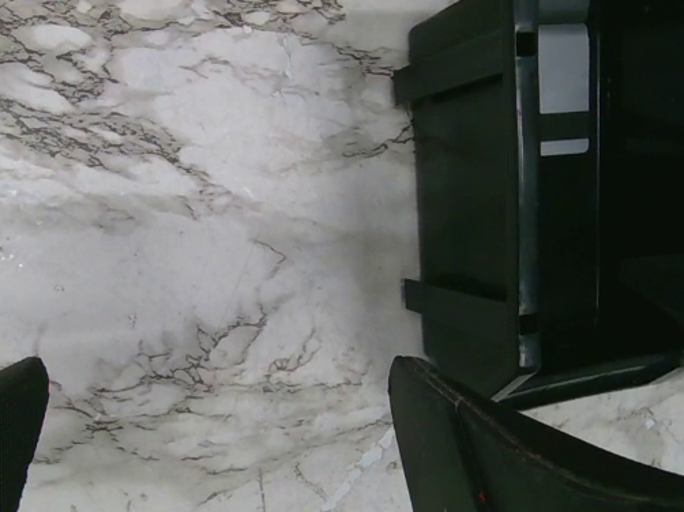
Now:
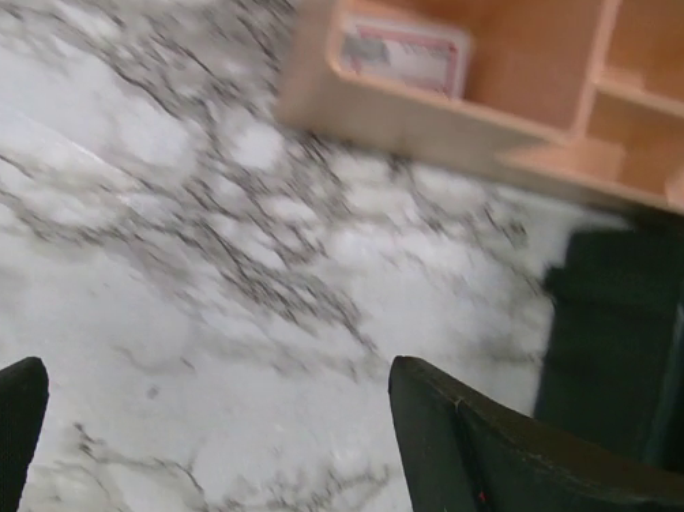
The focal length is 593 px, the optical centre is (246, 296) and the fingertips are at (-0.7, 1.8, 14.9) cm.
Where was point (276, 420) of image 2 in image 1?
[118, 285]
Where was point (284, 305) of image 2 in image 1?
[85, 152]
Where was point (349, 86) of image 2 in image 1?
out of view
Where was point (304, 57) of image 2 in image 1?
out of view
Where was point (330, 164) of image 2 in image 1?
out of view
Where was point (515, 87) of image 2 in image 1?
out of view
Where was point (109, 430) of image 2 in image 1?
out of view
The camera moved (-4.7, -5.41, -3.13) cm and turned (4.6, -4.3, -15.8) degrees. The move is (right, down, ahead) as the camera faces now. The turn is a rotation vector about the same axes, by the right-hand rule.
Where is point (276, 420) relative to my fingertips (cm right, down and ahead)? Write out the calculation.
In image 1: (118, 285)
Lens distortion: small
Corrected for the turn = (118, 285) rotated by (-4.6, 4.3, 15.8) degrees = (165, 304)
Shift in y = 304 − 420 = -116 px
Pixels from centre = 304 − 296 = 8 px
Depth = (focal length × move down − pixels from centre × move ahead) ÷ shift = (593 × (-5.41) − 8 × (-3.13)) ÷ (-116) = (-3208.13 − (-25.04)) ÷ (-116) = -3183.09 ÷ (-116) = 27.4 cm
Right of the camera = (x − centre x) × depth ÷ focal length = (276 − 246) × 27.4 ÷ 593 = 1.4 cm
Down from the camera = (y − centre y) × depth ÷ focal length = (420 − 296) × 27.4 ÷ 593 = 5.7 cm
Offset = (right, down, depth) − fingertips = (1.4, 5.7, 27.4) − (-0.7, 1.8, 14.9) = (2.1, 3.9, 12.5) cm
Is that point where the fingertips would close? no
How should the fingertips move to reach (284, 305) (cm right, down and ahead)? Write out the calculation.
In image 1: (85, 152)
Lens distortion: small
Corrected for the turn = (85, 152) rotated by (-4.6, 4.3, 15.8) degrees = (171, 172)
Shift in y = 172 − 305 = -133 px
Pixels from centre = 172 − 296 = -124 px
Depth = (focal length × move down − pixels from centre × move ahead) ÷ shift = (593 × (-5.41) − (-124) × (-3.13)) ÷ (-133) = (-3208.13 − 388.12) ÷ (-133) = -3596.25 ÷ (-133) = 27.0 cm
Right of the camera = (x − centre x) × depth ÷ focal length = (284 − 246) × 27.0 ÷ 593 = 1.7 cm
Down from the camera = (y − centre y) × depth ÷ focal length = (305 − 296) × 27.0 ÷ 593 = 0.4 cm
Offset = (right, down, depth) − fingertips = (1.7, 0.4, 27.0) − (-0.7, 1.8, 14.9) = (2.4, -1.4, 12.1) cm
Is that point where the fingertips would close? no
